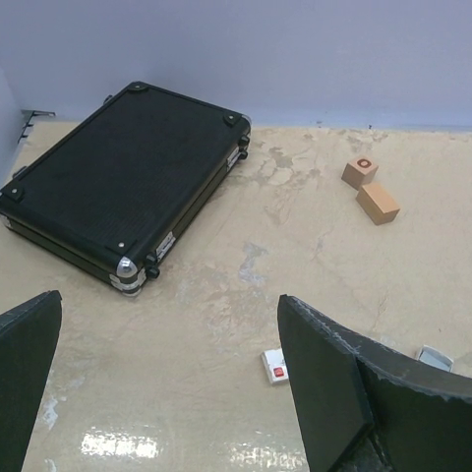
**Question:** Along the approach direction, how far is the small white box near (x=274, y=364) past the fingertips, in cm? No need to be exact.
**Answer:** 7 centimetres

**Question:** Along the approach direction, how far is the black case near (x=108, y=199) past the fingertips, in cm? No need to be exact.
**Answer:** 25 centimetres

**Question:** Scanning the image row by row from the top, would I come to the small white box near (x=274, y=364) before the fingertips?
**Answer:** No

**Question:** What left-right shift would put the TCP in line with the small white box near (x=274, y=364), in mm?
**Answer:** Right by 89 millimetres

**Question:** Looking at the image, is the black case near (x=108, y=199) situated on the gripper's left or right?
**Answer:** Left

